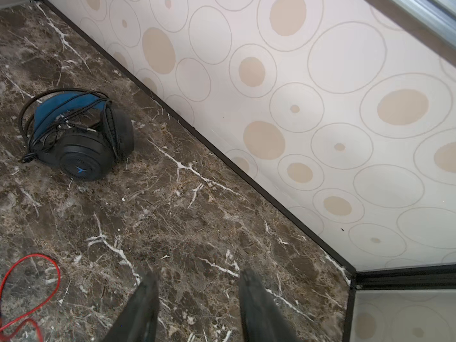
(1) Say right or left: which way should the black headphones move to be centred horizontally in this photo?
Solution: right
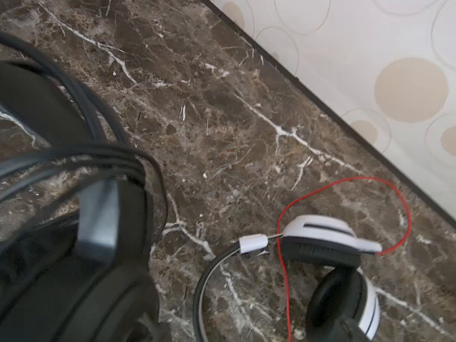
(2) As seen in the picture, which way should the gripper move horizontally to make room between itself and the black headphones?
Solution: left
